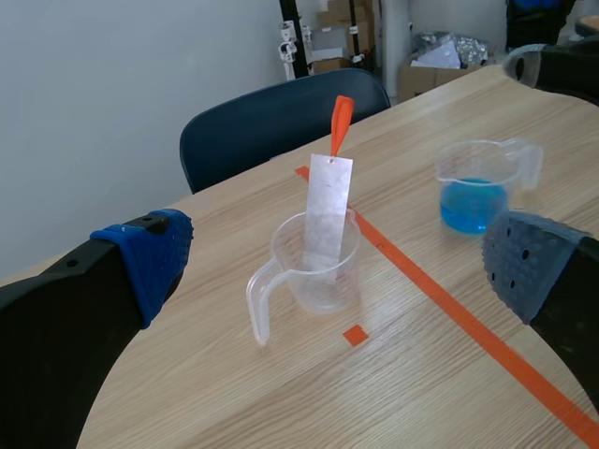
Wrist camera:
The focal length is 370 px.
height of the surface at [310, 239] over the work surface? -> 57 millimeters
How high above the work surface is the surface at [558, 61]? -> 232 millimeters
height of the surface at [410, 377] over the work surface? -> 0 millimeters
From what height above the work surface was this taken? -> 342 millimeters
